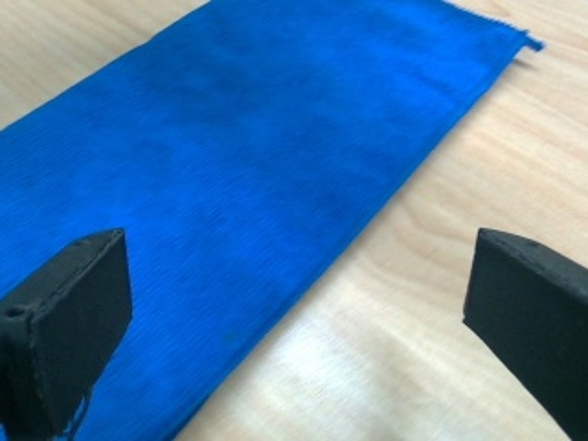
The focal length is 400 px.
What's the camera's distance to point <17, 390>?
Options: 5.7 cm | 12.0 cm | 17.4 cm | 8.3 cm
5.7 cm
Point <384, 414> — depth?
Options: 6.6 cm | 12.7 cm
12.7 cm
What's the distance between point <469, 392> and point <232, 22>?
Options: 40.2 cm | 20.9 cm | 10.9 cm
20.9 cm
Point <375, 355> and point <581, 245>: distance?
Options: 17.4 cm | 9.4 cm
9.4 cm
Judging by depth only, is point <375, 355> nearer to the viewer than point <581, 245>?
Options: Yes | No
Yes
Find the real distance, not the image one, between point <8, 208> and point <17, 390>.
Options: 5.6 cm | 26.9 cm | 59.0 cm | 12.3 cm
12.3 cm
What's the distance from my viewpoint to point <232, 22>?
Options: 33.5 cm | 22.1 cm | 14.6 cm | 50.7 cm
22.1 cm
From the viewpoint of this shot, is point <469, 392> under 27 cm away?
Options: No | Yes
Yes
